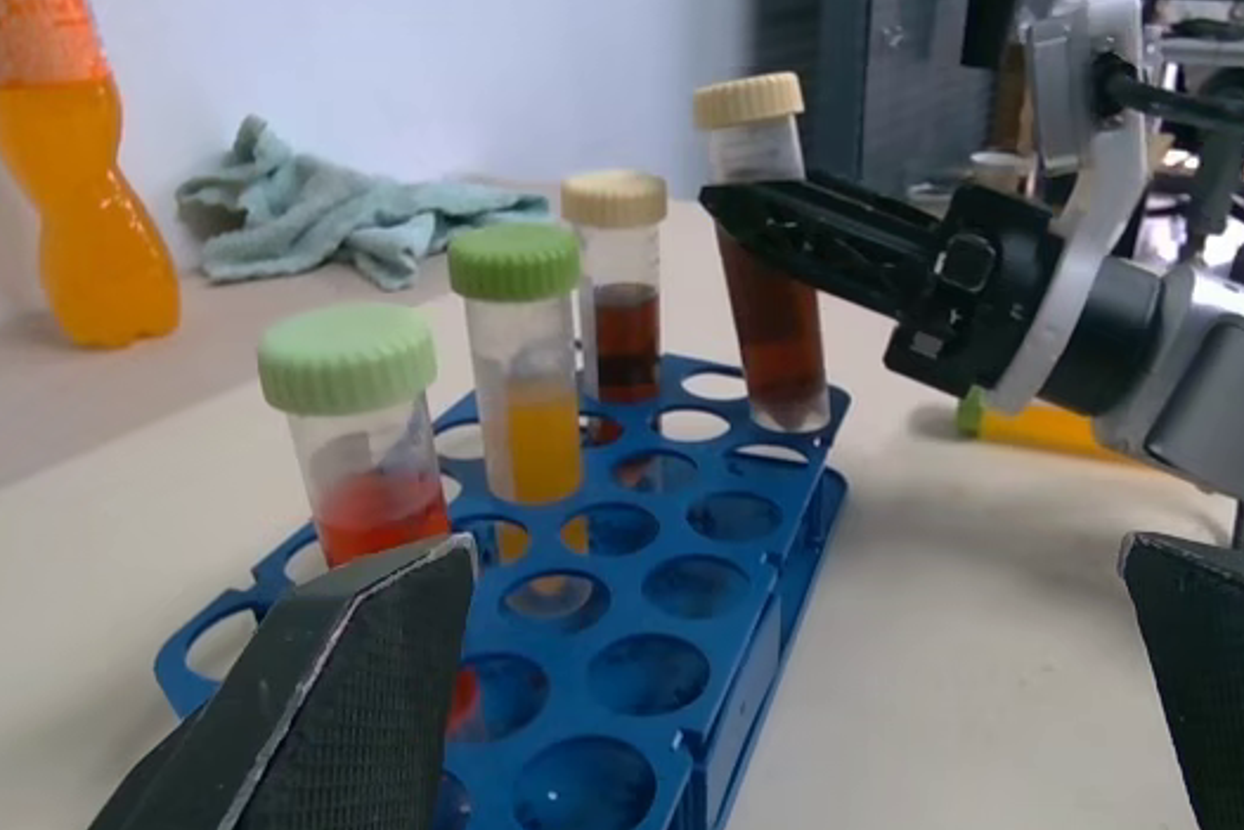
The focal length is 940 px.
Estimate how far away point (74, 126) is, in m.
0.46
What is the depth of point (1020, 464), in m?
0.39
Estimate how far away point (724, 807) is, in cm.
22.5
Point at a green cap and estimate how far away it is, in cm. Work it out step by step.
Pixel: (358, 358)
Opposite edges: (262, 376), (433, 342)
Apparent size = √((433 − 262)² + (376 − 342)²) = 174 px
True size ≈ 3.3 cm
Distance = focal length × true size / apparent size = 940 × 3.3 / 174 = 17.8 cm
